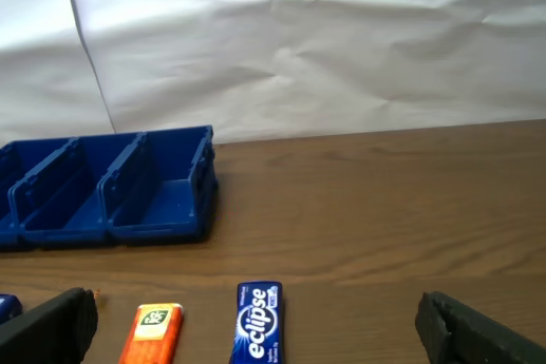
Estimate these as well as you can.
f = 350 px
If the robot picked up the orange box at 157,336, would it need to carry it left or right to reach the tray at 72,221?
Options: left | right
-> left
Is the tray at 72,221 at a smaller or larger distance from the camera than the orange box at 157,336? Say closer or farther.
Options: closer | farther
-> farther
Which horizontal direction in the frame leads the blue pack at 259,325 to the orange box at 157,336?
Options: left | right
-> left
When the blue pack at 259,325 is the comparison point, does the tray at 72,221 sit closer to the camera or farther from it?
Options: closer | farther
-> farther
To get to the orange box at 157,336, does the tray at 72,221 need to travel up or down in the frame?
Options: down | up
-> down
